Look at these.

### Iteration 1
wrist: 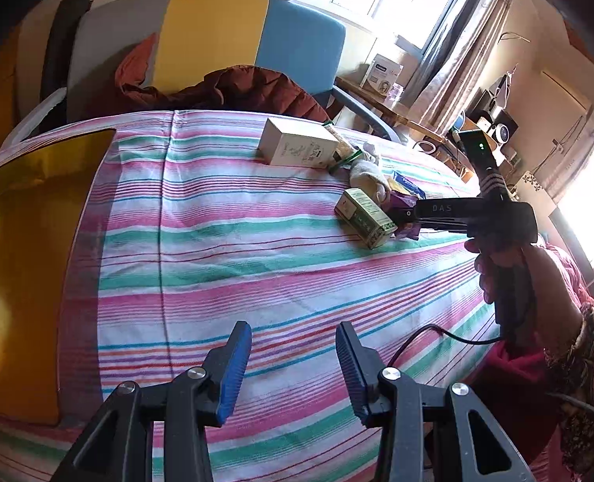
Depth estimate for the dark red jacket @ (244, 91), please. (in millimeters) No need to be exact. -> 528
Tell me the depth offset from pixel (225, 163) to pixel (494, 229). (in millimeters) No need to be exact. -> -125
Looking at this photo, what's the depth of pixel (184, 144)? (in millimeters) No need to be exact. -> 293

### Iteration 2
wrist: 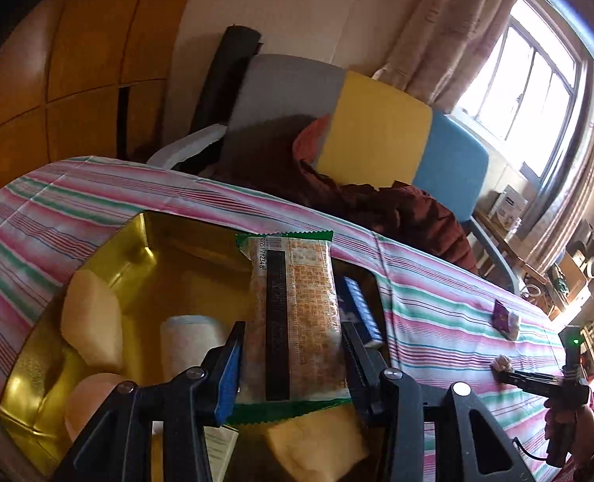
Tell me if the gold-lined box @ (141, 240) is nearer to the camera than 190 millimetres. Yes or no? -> No
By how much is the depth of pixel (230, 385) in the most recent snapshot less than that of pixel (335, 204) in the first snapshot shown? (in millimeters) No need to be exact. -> 229
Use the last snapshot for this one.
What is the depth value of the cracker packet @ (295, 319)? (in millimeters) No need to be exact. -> 105
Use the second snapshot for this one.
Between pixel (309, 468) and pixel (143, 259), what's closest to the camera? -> pixel (309, 468)
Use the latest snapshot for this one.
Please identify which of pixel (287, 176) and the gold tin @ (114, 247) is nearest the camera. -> gold tin @ (114, 247)
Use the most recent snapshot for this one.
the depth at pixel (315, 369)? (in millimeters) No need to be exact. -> 91
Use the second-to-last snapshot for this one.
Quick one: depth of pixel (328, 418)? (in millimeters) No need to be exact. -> 133
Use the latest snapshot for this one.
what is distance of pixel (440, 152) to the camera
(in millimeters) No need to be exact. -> 826
